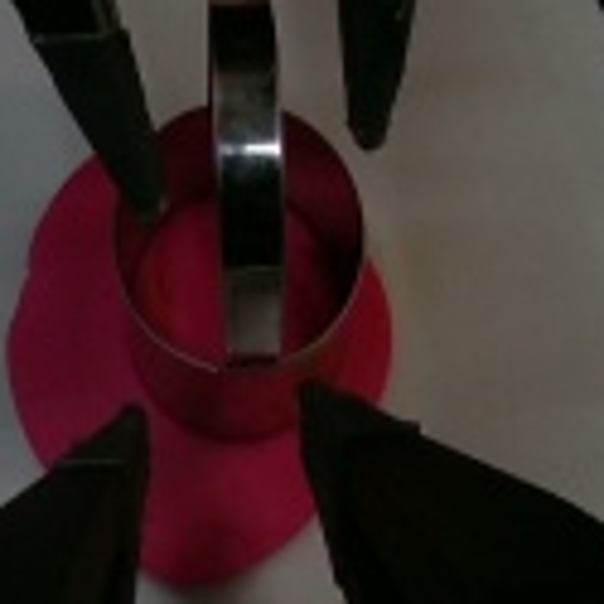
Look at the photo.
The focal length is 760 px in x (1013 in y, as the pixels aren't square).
Of the surface at (x=591, y=369) and the surface at (x=490, y=2), which sits deeper in the scene?
The surface at (x=490, y=2).
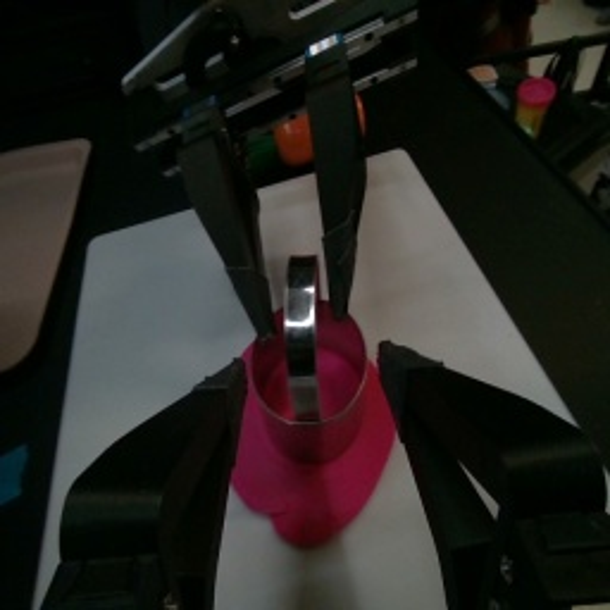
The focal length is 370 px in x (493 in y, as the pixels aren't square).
Of the surface at (x=53, y=129) and the surface at (x=232, y=84), which sits deeper in the scene?
The surface at (x=53, y=129).
